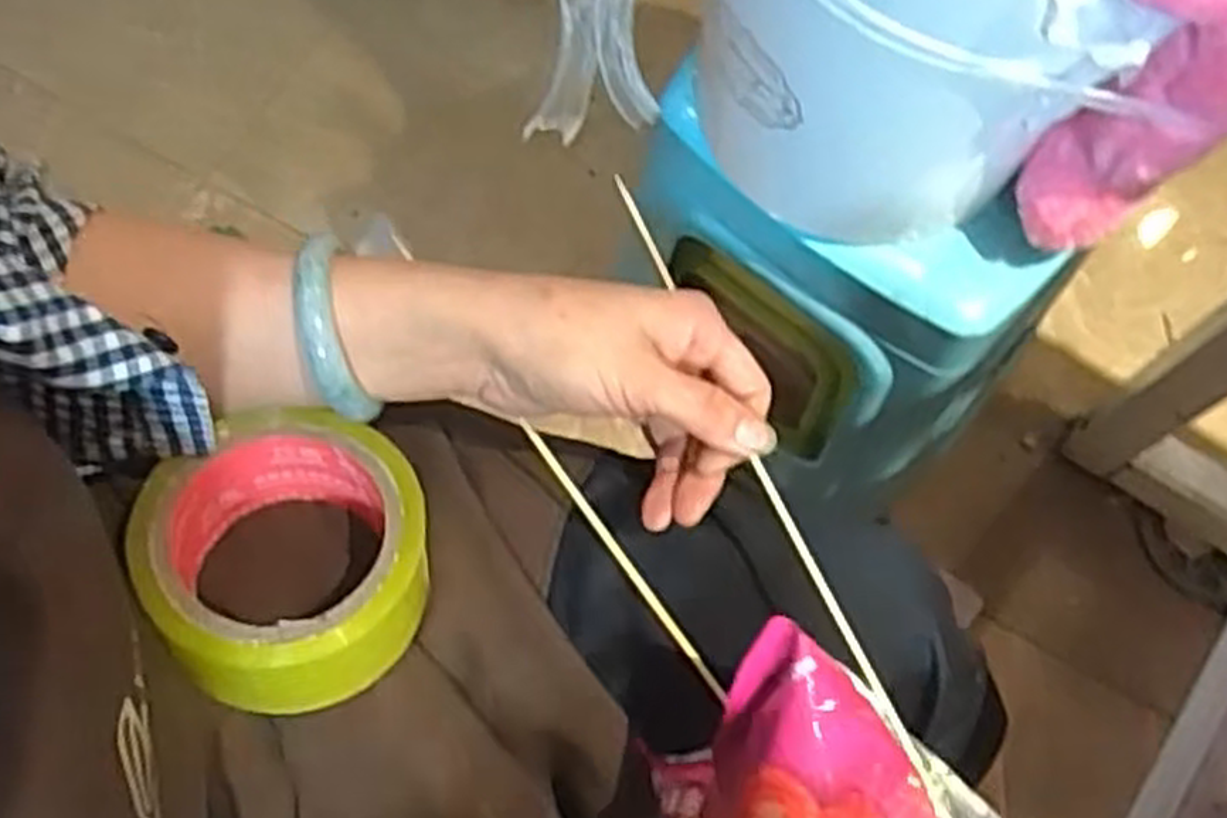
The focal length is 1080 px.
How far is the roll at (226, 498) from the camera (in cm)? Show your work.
Opposite edges: (124, 560), (429, 560)
Actual size ~ 11.4 cm
Apparent size = 429 - 124 = 305 px
Distance from the camera = focal length * actual size / apparent size = 1080 * 11.4 / 305 = 40.4 cm
